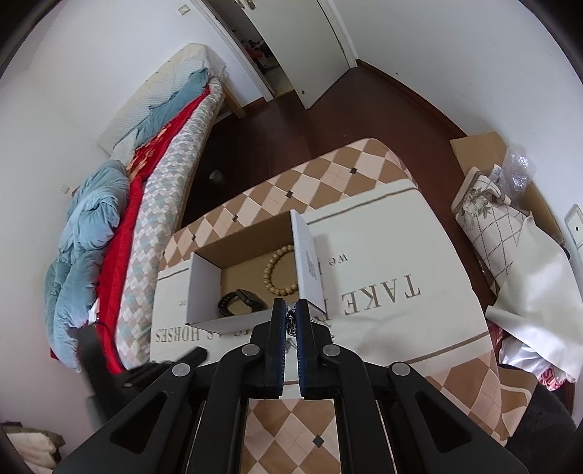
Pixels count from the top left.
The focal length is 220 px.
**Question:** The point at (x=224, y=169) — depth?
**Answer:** 148.9 centimetres

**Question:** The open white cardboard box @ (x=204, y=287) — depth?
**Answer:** 33.3 centimetres

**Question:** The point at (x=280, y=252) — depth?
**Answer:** 33.9 centimetres

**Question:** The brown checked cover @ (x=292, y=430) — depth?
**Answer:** 21.4 centimetres

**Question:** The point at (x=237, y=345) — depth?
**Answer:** 30.6 centimetres

